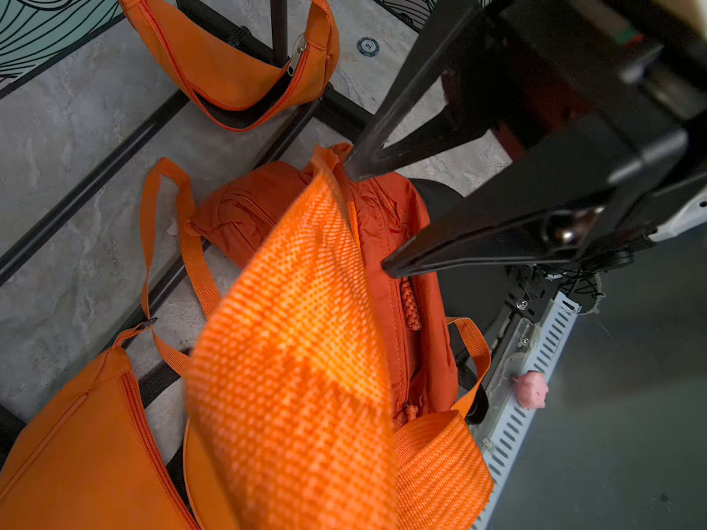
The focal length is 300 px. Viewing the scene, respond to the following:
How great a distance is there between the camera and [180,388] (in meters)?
0.336

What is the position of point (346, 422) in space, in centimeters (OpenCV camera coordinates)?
(-0.2, 3.4, 6.8)

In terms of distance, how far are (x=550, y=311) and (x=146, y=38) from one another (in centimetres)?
60.4

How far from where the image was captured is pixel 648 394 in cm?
45.5

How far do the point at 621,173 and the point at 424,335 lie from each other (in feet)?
0.910

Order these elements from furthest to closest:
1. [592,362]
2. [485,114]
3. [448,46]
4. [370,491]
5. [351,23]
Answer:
1. [351,23]
2. [592,362]
3. [485,114]
4. [448,46]
5. [370,491]

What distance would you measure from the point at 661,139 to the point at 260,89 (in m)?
0.417

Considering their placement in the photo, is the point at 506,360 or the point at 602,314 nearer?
the point at 506,360

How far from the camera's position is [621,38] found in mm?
94

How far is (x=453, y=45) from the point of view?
12.3 centimetres

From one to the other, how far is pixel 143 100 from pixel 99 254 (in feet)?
0.770

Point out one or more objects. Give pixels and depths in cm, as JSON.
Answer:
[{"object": "pink pig", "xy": [531, 389], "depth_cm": 39.3}, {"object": "slotted grey duct", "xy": [522, 426], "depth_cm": 40.2}]

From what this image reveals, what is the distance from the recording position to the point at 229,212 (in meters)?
0.330

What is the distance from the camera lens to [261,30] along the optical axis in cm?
52.3

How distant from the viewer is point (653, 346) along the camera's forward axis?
0.480m

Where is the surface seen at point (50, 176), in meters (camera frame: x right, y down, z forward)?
(-0.411, -0.112, 0.378)

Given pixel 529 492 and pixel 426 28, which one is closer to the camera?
pixel 426 28

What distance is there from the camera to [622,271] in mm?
509
